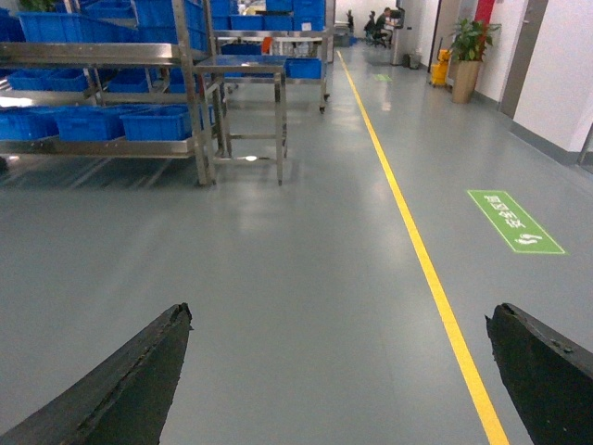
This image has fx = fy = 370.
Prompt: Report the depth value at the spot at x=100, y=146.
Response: around 2302 mm

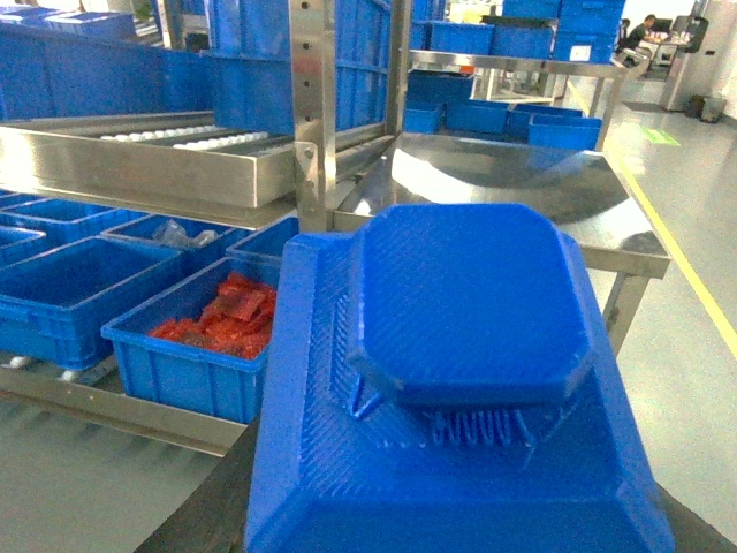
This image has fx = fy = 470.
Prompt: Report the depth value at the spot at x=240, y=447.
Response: around 77 mm

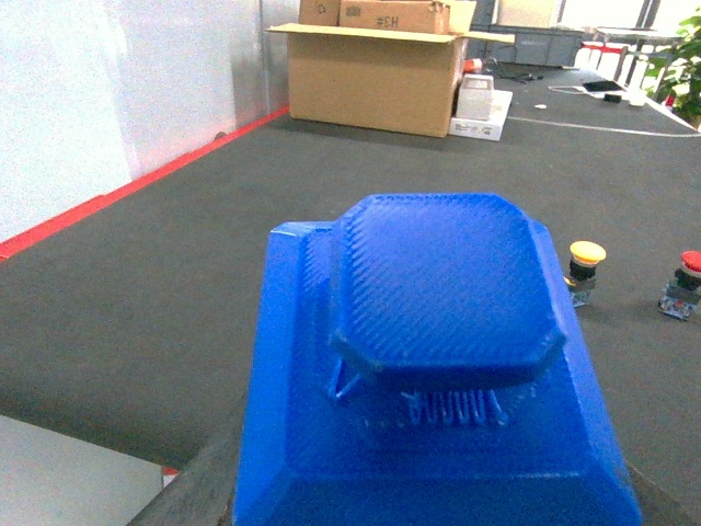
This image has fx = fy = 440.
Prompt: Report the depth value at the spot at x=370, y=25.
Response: around 1155 mm

